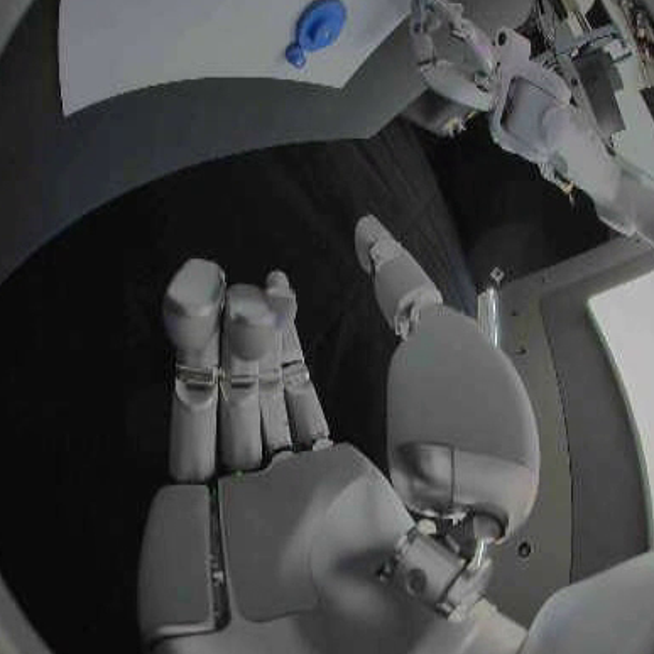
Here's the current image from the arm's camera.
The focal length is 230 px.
Between the spot at (176,149) and the spot at (381,65), the object deeper in the scene is the spot at (381,65).
Comparing how far the spot at (301,120) and the spot at (256,130) are from the camera, the nearer is the spot at (256,130).
The range from the camera to the spot at (149,173) is 20.7 cm.
The spot at (381,65) and the spot at (256,130) sit about 26.0 cm from each other.
Looking through the camera, the spot at (372,102) is about 45.8 cm away.
